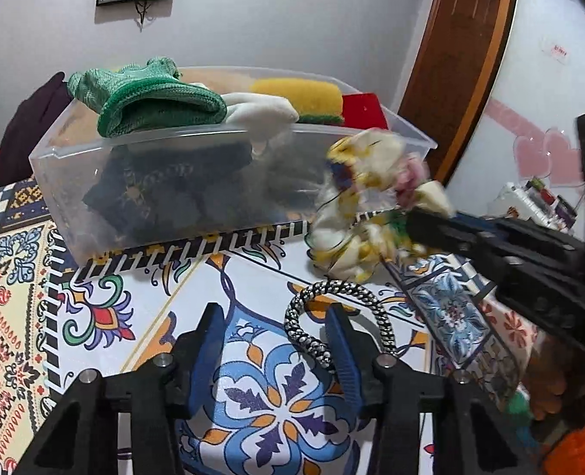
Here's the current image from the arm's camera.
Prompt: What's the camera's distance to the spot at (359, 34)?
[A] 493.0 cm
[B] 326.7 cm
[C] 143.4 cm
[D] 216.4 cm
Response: [C]

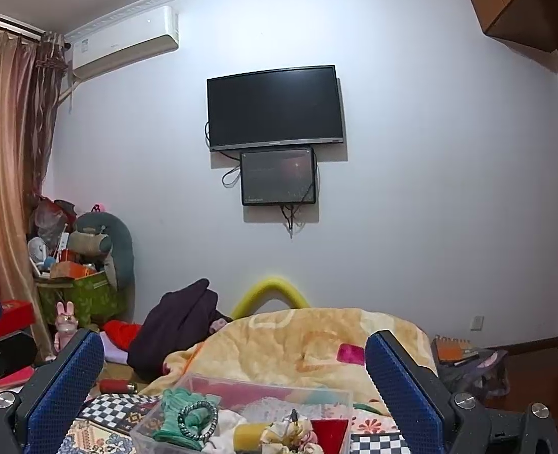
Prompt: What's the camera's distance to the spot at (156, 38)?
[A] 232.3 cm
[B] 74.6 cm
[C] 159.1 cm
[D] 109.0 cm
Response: [C]

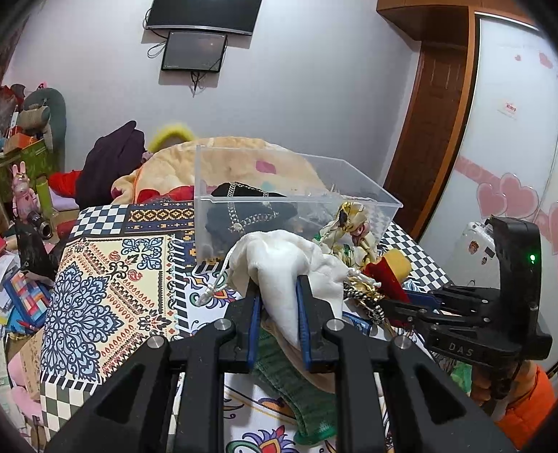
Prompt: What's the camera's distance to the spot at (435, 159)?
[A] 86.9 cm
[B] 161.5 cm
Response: [B]

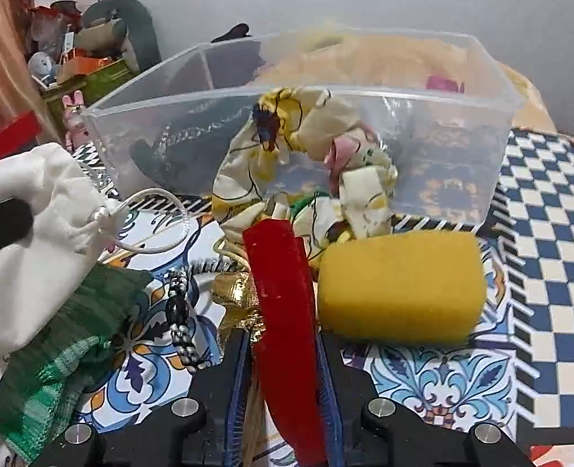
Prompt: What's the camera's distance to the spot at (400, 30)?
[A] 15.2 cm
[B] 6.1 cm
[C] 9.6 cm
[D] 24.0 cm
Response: [D]

